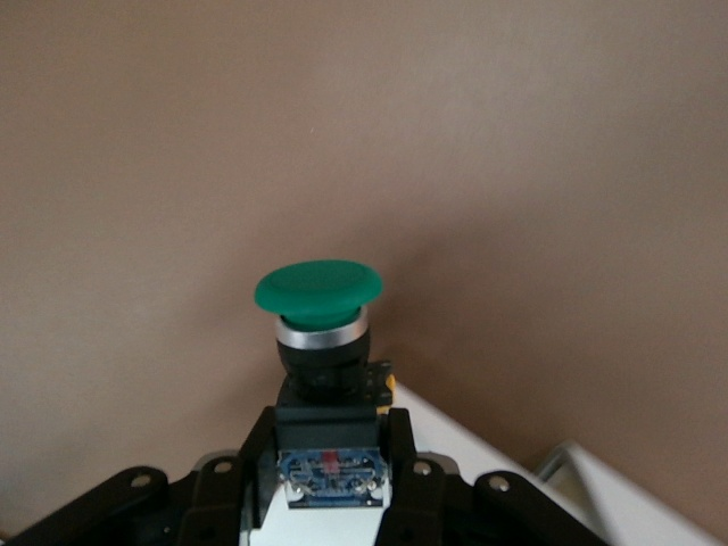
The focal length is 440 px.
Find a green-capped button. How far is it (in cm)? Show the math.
Location: (320, 295)
Edge pixels: (255, 299), (380, 291)
Apparent span = sqrt((380 - 255)**2 + (299 - 291)**2) = 125 px
Physical span ~ 3.8 cm
Distance from the camera = focal length * physical span / apparent span = 440 * 3.8 / 125 = 13.4 cm
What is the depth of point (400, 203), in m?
0.35
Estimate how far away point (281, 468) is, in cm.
14.6
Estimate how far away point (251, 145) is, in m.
0.36
